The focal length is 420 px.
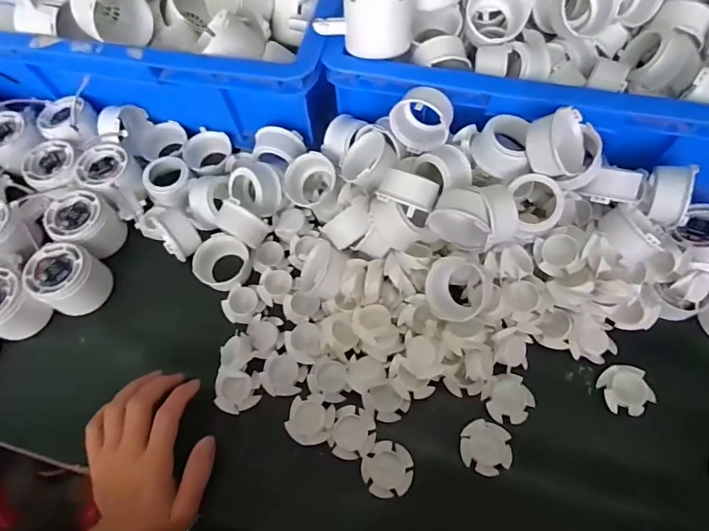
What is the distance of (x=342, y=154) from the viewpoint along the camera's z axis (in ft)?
1.369

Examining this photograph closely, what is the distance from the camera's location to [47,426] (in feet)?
1.778

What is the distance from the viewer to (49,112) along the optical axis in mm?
469

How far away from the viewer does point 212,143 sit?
1.594 feet

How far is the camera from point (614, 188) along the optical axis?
1.197ft

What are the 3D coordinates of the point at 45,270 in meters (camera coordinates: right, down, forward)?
(-0.282, 0.004, 0.385)

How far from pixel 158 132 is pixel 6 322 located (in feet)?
0.809

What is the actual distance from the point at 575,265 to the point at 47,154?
52.5 centimetres

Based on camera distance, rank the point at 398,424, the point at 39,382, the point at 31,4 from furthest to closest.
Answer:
the point at 39,382, the point at 31,4, the point at 398,424

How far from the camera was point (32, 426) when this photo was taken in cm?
52.9

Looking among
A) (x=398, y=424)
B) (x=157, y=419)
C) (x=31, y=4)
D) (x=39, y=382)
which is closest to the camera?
(x=157, y=419)

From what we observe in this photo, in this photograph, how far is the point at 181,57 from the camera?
396 millimetres

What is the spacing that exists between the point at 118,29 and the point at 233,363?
14.32 inches

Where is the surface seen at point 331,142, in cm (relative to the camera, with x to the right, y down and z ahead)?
(-2.3, -12.3, 42.2)

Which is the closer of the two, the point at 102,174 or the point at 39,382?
the point at 102,174

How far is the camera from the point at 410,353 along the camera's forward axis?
35.3 centimetres

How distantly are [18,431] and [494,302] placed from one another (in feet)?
1.891

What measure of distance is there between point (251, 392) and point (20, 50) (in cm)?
40.7

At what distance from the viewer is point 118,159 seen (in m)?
0.439

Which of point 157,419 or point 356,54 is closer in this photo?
point 157,419

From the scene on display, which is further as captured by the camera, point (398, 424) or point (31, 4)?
point (31, 4)

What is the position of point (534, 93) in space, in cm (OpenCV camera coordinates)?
(15.4, -14.7, 36.1)

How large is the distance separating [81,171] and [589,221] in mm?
498
